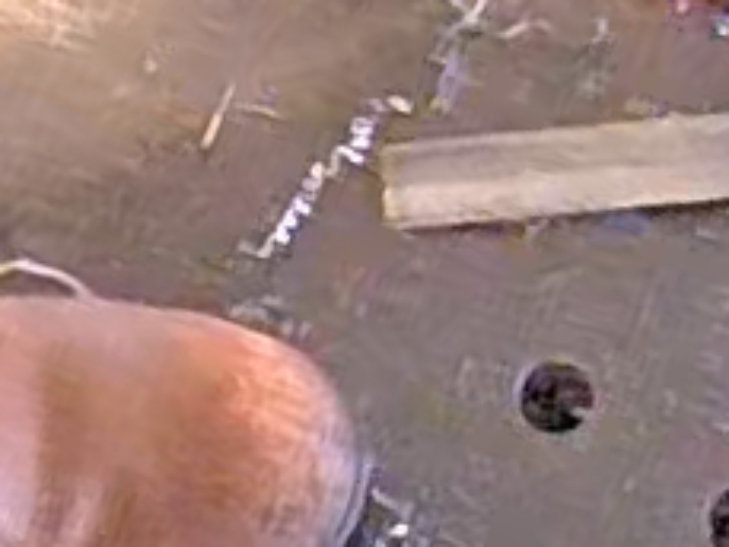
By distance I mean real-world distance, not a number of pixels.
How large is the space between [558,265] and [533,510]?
0.086 meters

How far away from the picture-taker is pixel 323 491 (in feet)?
1.808

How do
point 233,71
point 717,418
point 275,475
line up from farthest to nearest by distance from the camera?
point 233,71 > point 717,418 > point 275,475

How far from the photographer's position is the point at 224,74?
2.154 feet

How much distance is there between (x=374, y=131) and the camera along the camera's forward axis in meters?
0.634

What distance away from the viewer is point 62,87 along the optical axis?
660 mm

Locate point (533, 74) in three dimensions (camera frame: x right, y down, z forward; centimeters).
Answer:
(6.0, -7.2, 64.0)

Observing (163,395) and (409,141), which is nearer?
(163,395)

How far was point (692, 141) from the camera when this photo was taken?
62.2cm

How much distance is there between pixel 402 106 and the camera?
0.637m

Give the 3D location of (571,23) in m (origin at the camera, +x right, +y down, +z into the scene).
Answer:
(0.074, -0.090, 0.641)

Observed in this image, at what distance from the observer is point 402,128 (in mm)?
635

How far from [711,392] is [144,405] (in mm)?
190

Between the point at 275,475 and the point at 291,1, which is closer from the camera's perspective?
the point at 275,475

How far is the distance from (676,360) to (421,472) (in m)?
0.094

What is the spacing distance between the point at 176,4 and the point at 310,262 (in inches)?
4.72

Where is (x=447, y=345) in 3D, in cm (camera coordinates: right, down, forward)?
(2.8, 2.4, 60.8)

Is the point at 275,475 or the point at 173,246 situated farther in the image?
the point at 173,246

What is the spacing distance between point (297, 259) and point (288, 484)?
0.103 meters

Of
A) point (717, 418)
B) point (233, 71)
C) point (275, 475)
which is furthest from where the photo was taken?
point (233, 71)

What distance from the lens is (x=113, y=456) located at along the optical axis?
540 millimetres

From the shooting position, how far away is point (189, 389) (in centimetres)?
54.5

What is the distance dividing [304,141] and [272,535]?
157 mm
